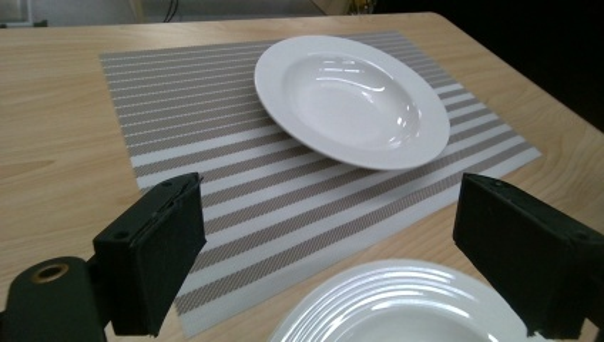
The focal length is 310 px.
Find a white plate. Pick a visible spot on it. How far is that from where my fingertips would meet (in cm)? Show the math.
Where the fingertips would meet: pixel (328, 191), depth ≈ 11.4 cm
White plate: pixel (349, 100), depth ≈ 36.5 cm
Ahead = object depth − fingertip depth = 36.5 − 11.4 = 25.1 cm
Right of the fingertips ≈ 4.6 cm
Down from the fingertips ≈ -9.1 cm
Distance = √(ahead² + right² + down²) = √(25.1² + 4.6² + (-9.1)²) = 27.1 cm
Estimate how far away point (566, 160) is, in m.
0.405
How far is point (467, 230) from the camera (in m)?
0.090
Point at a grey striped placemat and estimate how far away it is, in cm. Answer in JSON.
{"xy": [298, 208], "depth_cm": 26.1}
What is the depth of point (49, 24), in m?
1.348
